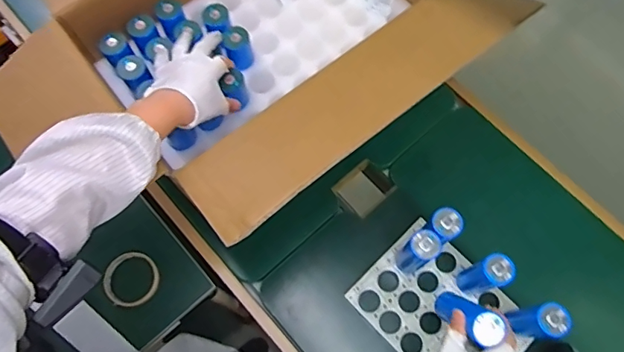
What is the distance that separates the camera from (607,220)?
0.913 metres

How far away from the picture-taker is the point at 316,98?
0.568m

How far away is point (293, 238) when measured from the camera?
791 millimetres

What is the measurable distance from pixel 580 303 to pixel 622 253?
0.351ft

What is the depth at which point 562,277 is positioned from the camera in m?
0.827

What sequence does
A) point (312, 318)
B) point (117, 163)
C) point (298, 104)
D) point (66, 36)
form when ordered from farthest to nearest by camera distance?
point (312, 318) > point (66, 36) > point (298, 104) > point (117, 163)

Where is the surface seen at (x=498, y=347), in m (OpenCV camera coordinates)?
(0.207, 0.190, 0.527)

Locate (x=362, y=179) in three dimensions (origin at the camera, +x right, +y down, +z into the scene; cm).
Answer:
(8.6, 0.6, 81.0)

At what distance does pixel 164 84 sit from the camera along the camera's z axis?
58.4cm

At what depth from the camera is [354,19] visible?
30.38 inches

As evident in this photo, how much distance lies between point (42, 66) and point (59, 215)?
0.994 feet

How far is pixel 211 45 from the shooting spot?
26.31 inches

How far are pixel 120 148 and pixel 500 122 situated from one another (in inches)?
25.57

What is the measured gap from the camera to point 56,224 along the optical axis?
0.453 metres

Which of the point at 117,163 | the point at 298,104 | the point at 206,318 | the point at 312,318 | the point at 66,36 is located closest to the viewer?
the point at 117,163

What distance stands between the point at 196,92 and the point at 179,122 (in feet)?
0.152

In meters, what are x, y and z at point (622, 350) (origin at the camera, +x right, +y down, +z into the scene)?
(0.484, 0.272, 0.742)

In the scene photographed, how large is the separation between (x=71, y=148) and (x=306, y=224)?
40.4cm

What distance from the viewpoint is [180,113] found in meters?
0.567

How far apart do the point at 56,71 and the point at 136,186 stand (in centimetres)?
27.3

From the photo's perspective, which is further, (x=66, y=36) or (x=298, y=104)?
(x=66, y=36)

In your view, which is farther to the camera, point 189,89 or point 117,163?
point 189,89

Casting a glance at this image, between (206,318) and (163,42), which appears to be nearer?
(163,42)
